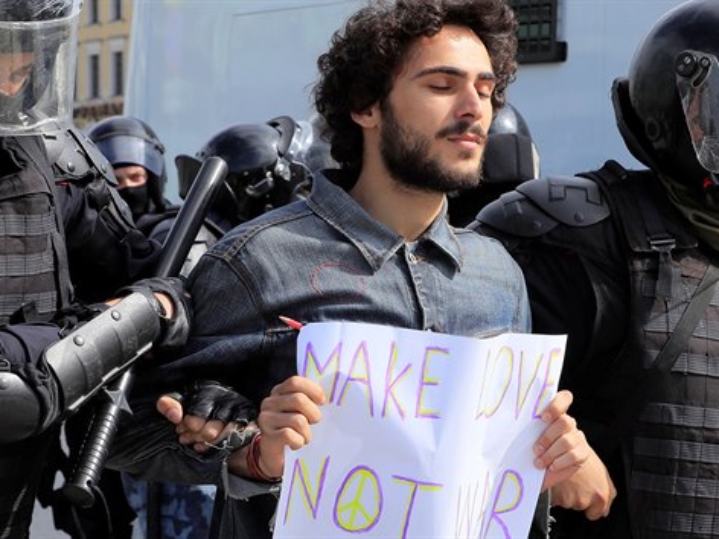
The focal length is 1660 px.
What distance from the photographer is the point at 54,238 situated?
3036 mm

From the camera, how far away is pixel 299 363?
249 centimetres

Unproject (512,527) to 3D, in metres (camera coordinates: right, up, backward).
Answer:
(0.24, -0.40, -2.57)

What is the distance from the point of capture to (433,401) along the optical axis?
8.18 ft

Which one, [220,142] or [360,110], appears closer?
[360,110]

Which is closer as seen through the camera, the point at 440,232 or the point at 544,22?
the point at 440,232

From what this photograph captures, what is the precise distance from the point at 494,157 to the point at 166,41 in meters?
3.22

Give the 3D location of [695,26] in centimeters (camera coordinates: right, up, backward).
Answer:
(74, 54, -367)

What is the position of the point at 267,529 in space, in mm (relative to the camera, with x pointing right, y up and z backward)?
(-152, -429, -2738)

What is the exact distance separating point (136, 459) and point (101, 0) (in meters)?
37.3

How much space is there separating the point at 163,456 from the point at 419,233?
22.2 inches

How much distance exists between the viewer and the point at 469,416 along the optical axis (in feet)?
8.21

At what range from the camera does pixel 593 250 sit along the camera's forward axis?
343 centimetres

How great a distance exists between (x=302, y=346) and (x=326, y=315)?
7.1 inches

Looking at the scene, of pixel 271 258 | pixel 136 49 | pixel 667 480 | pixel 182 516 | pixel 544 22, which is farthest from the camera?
pixel 136 49

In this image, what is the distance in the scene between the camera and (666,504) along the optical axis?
3.36m

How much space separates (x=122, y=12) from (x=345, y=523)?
3723cm

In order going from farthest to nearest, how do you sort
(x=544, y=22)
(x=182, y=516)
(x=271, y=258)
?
(x=544, y=22) > (x=182, y=516) > (x=271, y=258)

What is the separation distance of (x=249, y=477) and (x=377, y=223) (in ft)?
1.54

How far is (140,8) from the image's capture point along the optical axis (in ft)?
26.8

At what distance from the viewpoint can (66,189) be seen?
10.5 ft

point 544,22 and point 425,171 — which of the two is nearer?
point 425,171

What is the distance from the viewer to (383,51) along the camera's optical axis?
2.77 metres
